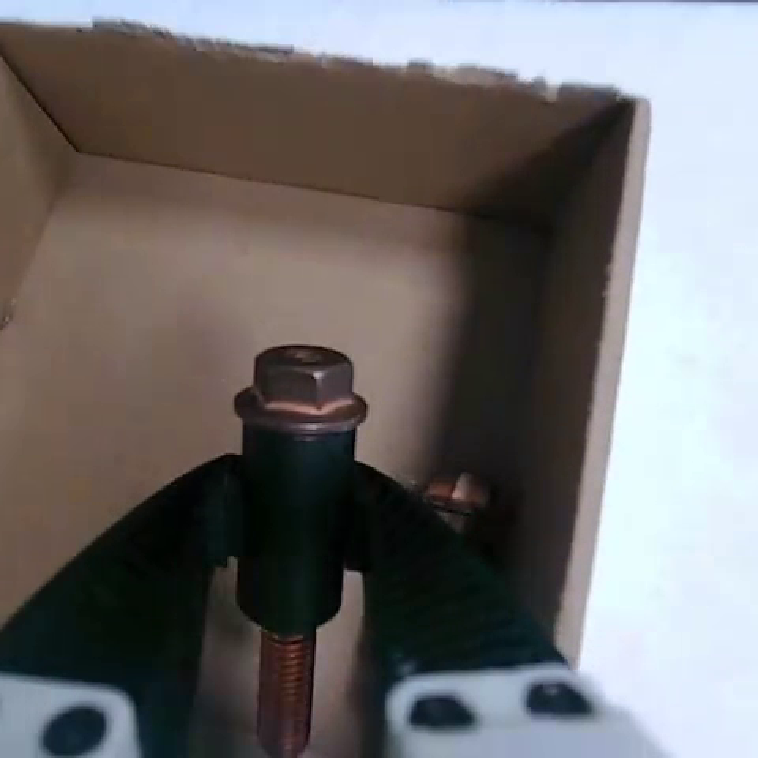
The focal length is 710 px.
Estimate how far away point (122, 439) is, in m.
0.18
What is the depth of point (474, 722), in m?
0.07
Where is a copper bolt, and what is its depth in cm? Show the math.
Location: (288, 656)
Edges: (258, 692), (311, 695)
Apparent size = √((311 − 258)² + (695 − 692)²) = 53 px
Physical size ≈ 1.0 cm
Depth = focal length × physical size ÷ apparent size = 710 × 1.0 ÷ 53 = 13.4 cm
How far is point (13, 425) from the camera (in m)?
0.19
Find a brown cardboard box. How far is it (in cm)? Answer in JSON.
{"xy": [122, 209], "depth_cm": 20.6}
